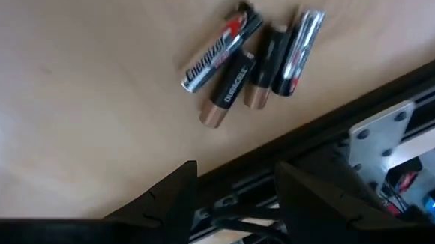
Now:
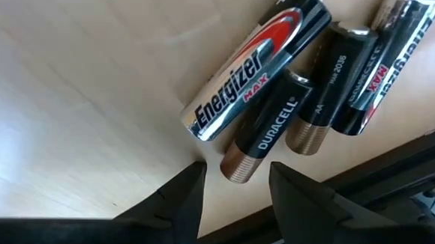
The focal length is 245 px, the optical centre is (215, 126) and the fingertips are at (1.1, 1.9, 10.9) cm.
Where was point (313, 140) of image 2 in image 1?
[261, 98]
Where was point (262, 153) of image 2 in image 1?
[227, 105]
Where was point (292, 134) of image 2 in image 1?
[247, 94]
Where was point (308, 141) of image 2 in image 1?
[257, 99]
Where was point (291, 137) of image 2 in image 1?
[246, 97]
